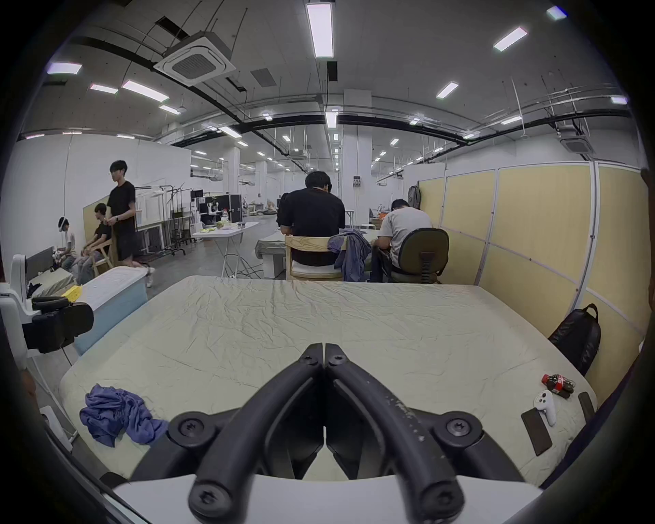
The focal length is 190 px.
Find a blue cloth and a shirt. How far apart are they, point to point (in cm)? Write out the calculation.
Blue cloth: at (351, 261), depth ≈ 125.6 cm
Shirt: at (312, 212), depth ≈ 125.0 cm
Difference in the image plane ≈ 41.3 cm
Depth difference = 125.6 - 125.0 = 0.6 cm
Distance = √(difference in the image plane² + depth difference²) = √(41.3² + 0.6²) = 41.3 cm
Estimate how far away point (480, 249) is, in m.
1.410
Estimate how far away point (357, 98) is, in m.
5.005
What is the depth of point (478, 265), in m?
1.425
